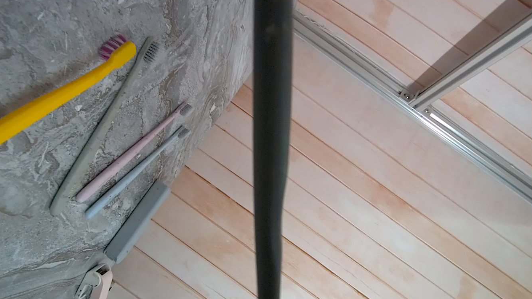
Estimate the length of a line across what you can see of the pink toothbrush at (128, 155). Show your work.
Physical size: about 17.5 cm
Edges: (76, 201), (188, 105)
Apparent size = sqrt((188 - 76)^2 + (201 - 105)^2) = 148 px
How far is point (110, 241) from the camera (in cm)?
43.7
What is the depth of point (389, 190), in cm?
66.9
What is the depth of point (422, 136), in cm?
69.4
